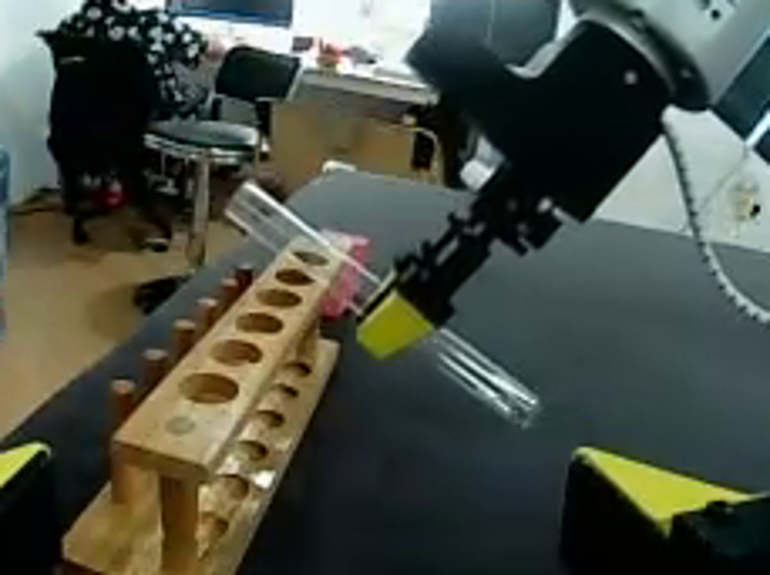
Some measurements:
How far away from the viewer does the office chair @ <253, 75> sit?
Somewhere near 201.7 cm.
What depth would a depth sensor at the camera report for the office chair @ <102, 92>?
Estimated at 222.4 cm.
